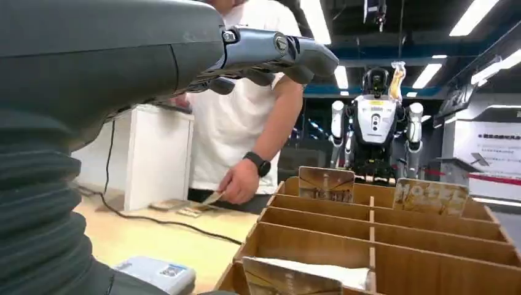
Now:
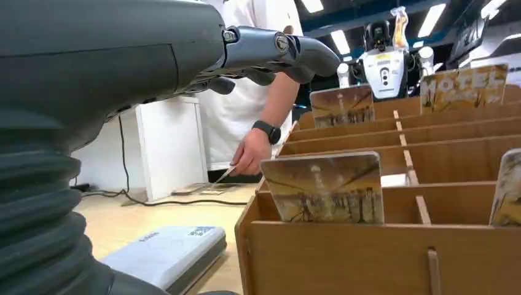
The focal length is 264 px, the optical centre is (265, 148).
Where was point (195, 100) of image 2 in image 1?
[191, 117]
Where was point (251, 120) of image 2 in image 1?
[242, 147]
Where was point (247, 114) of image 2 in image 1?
[239, 139]
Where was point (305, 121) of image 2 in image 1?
[291, 186]
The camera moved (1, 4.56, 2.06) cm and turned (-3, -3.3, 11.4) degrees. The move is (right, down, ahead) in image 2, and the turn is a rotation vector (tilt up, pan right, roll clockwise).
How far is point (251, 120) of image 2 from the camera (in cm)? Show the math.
In image 1: (242, 147)
Lens distortion: small
Without the rotation = (242, 147) rotated by (3, 3.3, -11.4) degrees = (256, 136)
Shift in y = 136 − 120 = 16 px
Pixels from centre = 136 − 148 = -12 px
Depth = (focal length × move down − pixels from centre × move ahead) / shift = (264 × 4.56 − (-12) × 2.06) / 16 = (1203.84 − (-24.72)) / 16 = 1228.56 / 16 = 76.8 cm
